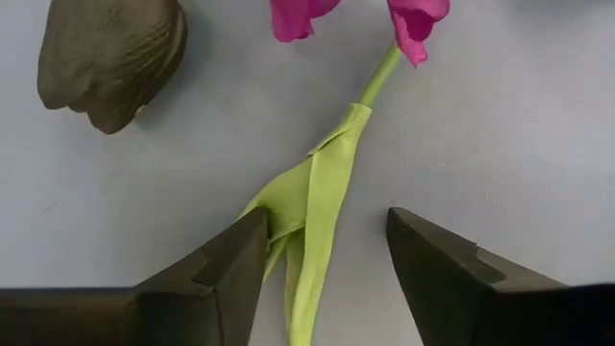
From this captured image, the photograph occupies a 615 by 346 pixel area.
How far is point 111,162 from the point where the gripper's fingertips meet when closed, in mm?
82

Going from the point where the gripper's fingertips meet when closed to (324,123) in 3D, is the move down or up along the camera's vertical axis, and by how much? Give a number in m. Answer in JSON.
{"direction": "up", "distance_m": 0.034}

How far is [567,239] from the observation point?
0.10 m

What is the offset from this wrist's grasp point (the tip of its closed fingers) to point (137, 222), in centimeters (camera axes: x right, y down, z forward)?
(-7.0, 0.0, 0.1)

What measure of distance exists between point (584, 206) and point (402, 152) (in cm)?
6.1

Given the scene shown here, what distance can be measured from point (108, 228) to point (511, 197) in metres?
0.14

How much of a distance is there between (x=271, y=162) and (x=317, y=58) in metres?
0.04

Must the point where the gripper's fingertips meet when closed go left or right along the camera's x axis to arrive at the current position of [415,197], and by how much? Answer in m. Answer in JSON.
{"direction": "right", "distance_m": 0.026}

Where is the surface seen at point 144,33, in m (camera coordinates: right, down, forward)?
(-0.044, -0.037, 0.084)

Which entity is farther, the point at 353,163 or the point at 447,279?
the point at 353,163

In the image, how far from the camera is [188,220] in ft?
0.36

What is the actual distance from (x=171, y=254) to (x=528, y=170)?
0.12 m

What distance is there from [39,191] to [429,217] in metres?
0.14

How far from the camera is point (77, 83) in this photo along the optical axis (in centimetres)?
8.3

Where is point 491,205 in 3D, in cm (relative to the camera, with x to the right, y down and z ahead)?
(6.1, 1.2, 10.2)

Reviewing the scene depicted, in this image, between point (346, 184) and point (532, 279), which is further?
point (346, 184)

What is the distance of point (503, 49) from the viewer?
3.87 inches

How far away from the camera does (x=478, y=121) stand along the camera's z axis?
3.95 inches

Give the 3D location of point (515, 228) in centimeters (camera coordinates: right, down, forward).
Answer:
(6.9, 1.9, 10.2)

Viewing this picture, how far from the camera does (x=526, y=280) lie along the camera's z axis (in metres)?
0.06

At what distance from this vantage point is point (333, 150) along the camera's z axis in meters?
0.09

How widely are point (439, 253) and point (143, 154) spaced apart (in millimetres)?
98

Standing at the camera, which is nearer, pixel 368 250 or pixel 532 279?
pixel 532 279

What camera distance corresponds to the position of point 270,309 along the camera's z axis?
10.6 cm

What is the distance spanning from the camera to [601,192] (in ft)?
0.33
